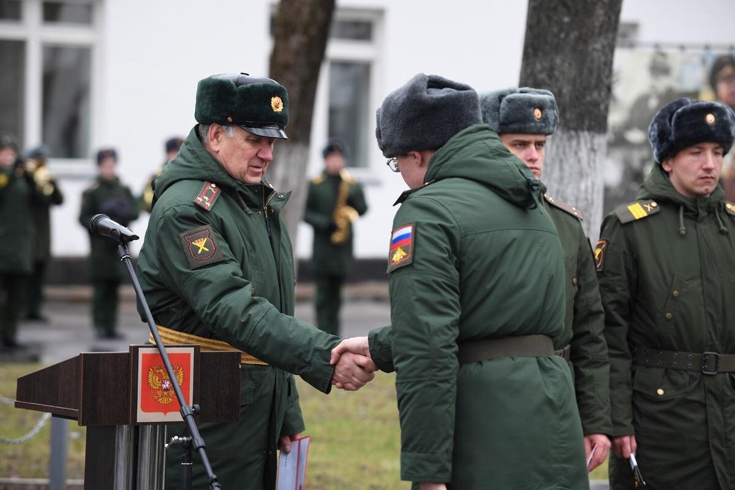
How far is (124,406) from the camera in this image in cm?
718

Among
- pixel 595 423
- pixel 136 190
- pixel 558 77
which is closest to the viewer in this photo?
pixel 595 423

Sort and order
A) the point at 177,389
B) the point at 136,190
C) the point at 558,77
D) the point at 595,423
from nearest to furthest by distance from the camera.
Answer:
the point at 177,389
the point at 595,423
the point at 558,77
the point at 136,190

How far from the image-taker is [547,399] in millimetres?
6965

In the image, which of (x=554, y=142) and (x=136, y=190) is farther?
(x=136, y=190)

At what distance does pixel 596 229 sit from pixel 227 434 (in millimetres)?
4809

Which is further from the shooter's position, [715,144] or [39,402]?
[715,144]

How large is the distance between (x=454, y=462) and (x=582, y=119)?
567cm

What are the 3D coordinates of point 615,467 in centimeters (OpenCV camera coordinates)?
(112, 101, 982)

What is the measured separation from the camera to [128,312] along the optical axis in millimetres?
30953

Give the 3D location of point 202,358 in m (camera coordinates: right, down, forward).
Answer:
(-0.57, 0.39, 7.45)

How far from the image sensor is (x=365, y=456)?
52.0 feet

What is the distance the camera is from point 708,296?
9484 mm

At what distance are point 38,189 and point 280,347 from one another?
1805 centimetres

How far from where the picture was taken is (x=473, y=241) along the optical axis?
689 centimetres

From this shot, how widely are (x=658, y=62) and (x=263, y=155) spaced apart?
12.2 meters

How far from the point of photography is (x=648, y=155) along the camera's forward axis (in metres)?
21.4

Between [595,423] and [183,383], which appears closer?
[183,383]

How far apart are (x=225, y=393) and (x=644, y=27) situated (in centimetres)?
2947

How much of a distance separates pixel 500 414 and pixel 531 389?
151mm

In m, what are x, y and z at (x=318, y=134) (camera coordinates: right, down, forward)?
(-0.79, -1.78, 34.91)

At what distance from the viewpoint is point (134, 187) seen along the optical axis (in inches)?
1313

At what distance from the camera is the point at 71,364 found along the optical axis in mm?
7187
